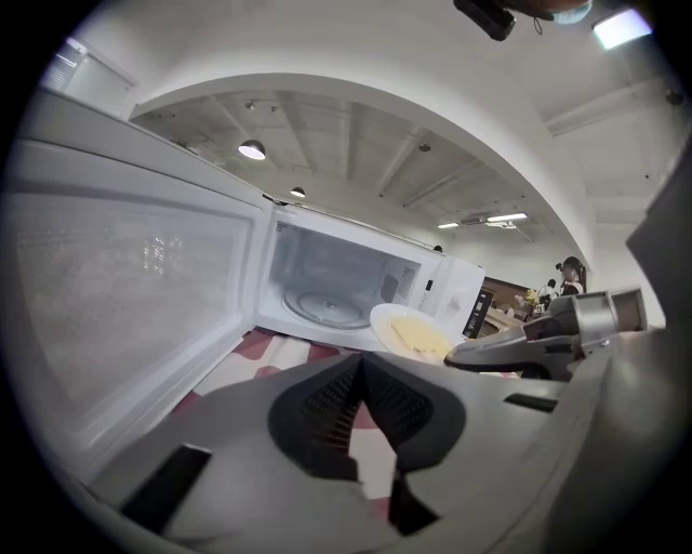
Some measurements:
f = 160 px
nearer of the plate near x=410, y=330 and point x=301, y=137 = plate near x=410, y=330
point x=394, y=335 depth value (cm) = 17.9
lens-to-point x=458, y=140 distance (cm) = 99.7
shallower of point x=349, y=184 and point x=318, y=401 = point x=318, y=401
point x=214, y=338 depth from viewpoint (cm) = 18.0
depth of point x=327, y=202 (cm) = 419.0
